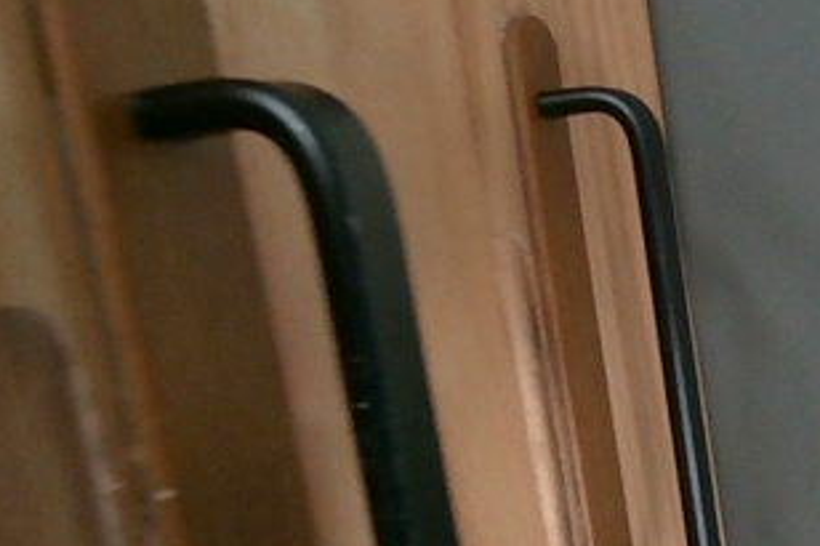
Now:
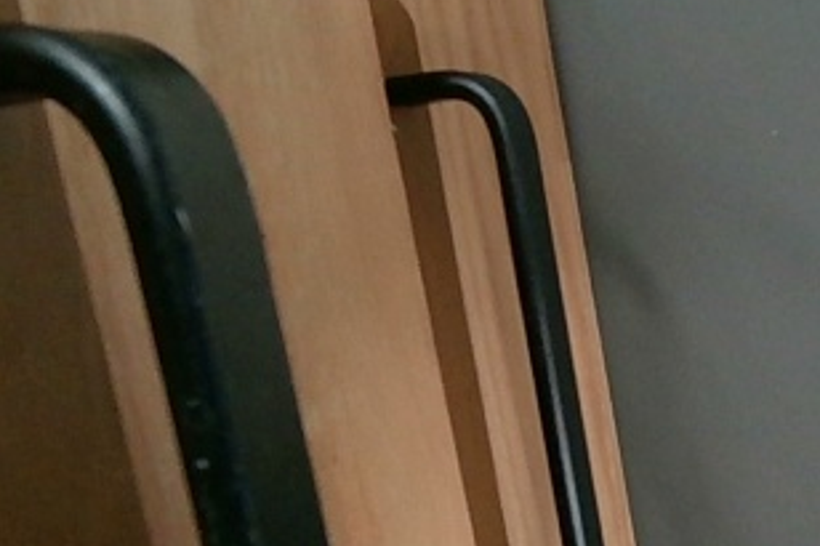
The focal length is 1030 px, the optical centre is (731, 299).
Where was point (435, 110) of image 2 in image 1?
[572, 122]
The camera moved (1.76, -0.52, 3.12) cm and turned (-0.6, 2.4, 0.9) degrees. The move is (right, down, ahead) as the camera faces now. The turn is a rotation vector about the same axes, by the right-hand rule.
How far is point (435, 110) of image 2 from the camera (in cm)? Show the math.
In image 1: (572, 122)
Lens distortion: small
Corrected for the turn = (572, 122) rotated by (0.6, -2.4, -0.9) degrees = (524, 112)
Disparity in x = 524 - 435 = 89 px
Pixels from centre = 524 - 731 = -207 px
Depth = (focal length * move right - pixels from centre * move ahead) / disparity = (1030 * 1.76 - (-207) * 3.12) / 89 = (1812.8 - (-645.84)) / 89 = 2458.64 / 89 = 27.6 cm
